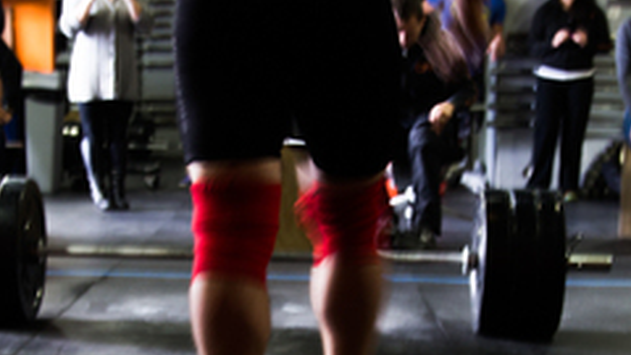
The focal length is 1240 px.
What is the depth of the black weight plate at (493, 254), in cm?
329.7
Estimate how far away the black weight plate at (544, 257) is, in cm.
327.3
